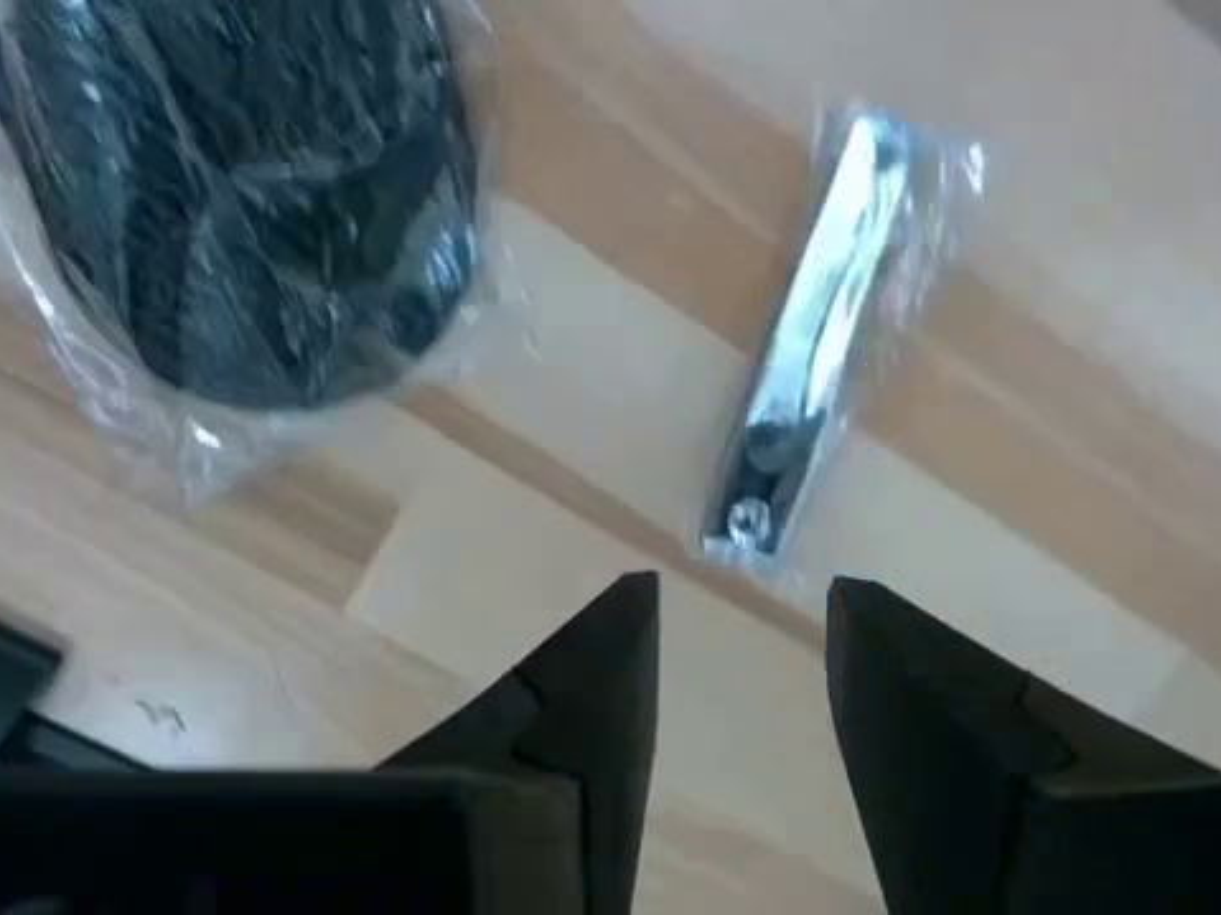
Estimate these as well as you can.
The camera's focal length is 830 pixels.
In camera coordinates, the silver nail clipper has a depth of 150 millimetres.
